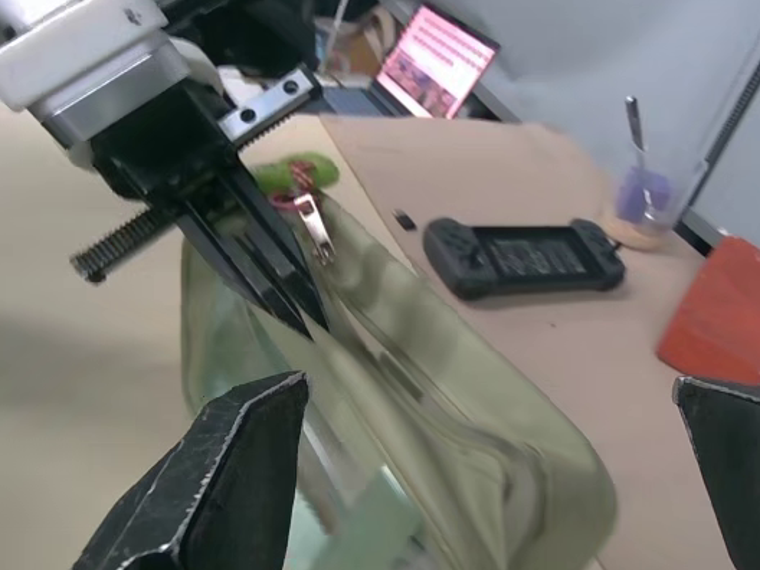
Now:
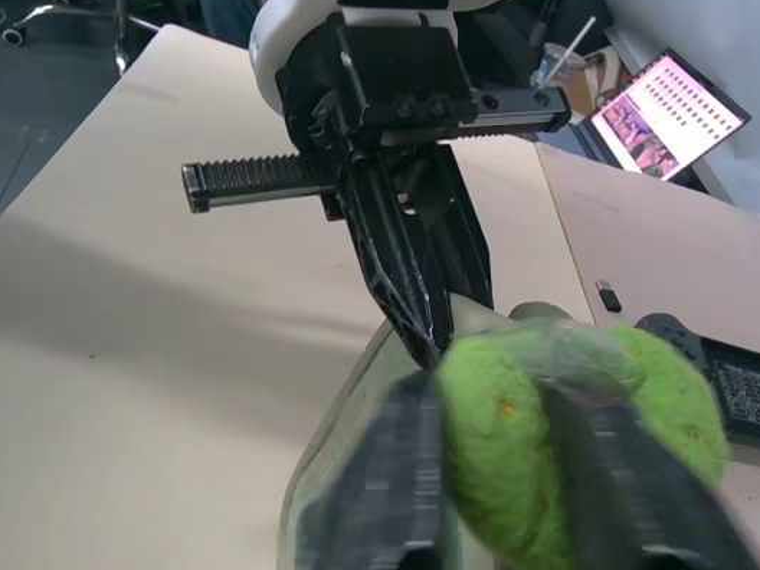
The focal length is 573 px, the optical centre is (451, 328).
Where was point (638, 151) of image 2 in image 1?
[422, 96]
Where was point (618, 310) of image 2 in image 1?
[413, 227]
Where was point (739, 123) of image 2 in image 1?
[492, 53]
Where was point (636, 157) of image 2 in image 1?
[422, 101]
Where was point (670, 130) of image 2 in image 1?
[442, 72]
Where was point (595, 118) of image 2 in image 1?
[379, 77]
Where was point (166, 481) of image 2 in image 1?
[93, 430]
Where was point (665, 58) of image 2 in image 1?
[422, 9]
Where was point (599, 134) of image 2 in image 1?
[386, 90]
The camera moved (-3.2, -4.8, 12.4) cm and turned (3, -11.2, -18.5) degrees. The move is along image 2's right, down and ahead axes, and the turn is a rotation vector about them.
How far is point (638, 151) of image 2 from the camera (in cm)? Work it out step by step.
Same point in image 1: (422, 96)
Lens distortion: small
Without the rotation = (422, 96) rotated by (-3, 11.2, 18.5) degrees = (603, 146)
Shift in x = 603 - 638 = -35 px
Pixels from centre = 603 - 451 = 152 px
Depth = (focal length * move right - pixels from centre * move ahead) / shift = (573 * (-3.2) - 152 * 12.4) / (-35) = (-1833.6 - 1884.8) / (-35) = -3718.4 / (-35) = 106.2 cm
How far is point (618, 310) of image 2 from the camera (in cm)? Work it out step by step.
Same point in image 1: (413, 227)
Lens distortion: small
Without the rotation = (413, 227) rotated by (-3, 11.2, 18.5) degrees = (553, 267)
Shift in x = 553 - 618 = -65 px
Pixels from centre = 553 - 451 = 102 px
Depth = (focal length * move right - pixels from centre * move ahead) / shift = (573 * (-3.2) - 102 * 12.4) / (-65) = (-1833.6 - 1264.8) / (-65) = -3098.4 / (-65) = 47.7 cm
